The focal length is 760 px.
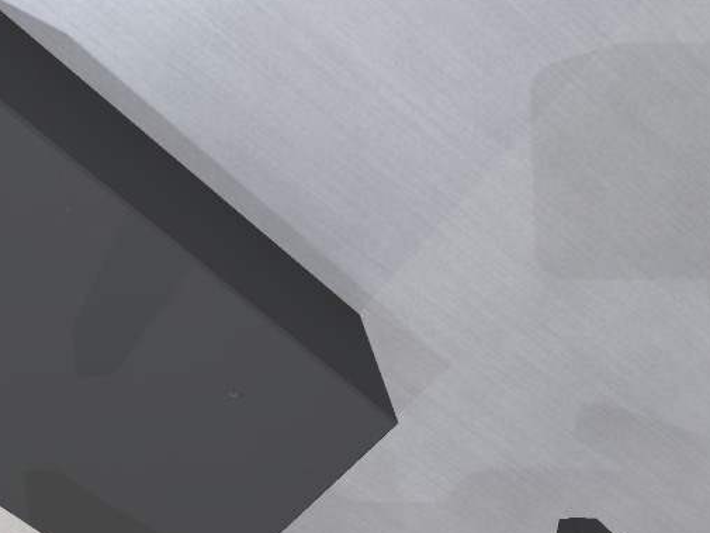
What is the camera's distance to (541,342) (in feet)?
0.50

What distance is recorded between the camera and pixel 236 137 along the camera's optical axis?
13.2cm

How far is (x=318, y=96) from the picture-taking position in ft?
0.43

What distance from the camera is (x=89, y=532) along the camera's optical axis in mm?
109

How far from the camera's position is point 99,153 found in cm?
10.0

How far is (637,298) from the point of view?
0.15m

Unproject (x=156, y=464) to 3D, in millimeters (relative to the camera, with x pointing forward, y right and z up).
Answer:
(106, -28, -28)

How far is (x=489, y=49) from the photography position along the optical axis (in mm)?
133

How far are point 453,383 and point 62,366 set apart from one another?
0.265ft

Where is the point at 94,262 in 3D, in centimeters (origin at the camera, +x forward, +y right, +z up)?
(9.5, -3.4, 0.1)

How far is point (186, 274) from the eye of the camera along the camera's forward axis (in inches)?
3.83

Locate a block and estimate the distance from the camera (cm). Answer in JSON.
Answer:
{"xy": [31, 291], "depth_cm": 9.5}
